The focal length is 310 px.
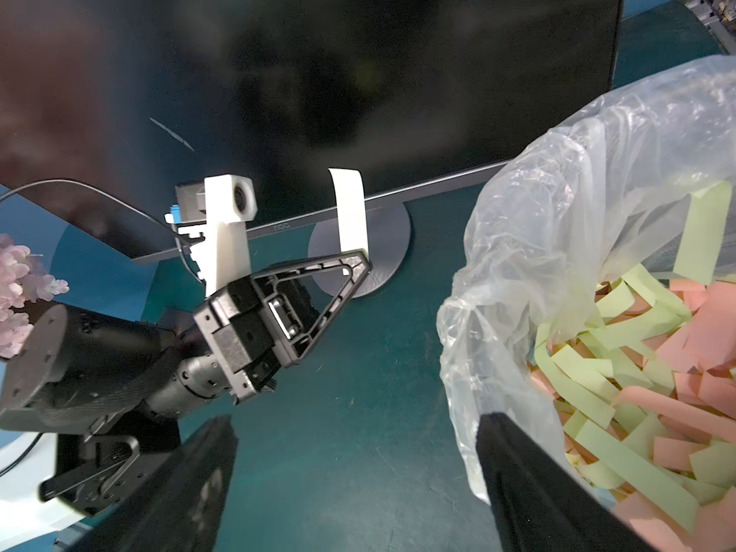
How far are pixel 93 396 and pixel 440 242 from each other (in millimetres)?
430

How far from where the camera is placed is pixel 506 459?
8.1 centimetres

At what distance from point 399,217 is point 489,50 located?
325 millimetres

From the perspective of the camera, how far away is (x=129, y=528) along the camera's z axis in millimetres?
61

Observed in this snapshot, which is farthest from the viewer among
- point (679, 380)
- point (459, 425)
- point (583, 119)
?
point (679, 380)

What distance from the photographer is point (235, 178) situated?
0.223m

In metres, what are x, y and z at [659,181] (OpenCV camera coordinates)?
(0.165, -0.050, 0.184)

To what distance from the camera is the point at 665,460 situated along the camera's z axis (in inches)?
9.46

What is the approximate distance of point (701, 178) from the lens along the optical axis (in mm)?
179

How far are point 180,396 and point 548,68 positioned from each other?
0.344 meters

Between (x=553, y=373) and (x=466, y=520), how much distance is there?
0.192 m

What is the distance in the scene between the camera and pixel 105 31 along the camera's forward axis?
0.198m

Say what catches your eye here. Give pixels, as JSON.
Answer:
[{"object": "round brushed grey disc", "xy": [385, 239]}]

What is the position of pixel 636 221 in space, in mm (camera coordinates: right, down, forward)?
(177, -34, 215)

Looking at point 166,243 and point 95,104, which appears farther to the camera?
point 166,243

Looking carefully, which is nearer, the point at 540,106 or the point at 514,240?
the point at 514,240

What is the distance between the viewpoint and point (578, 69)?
0.206 meters

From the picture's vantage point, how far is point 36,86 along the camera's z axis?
0.231 m
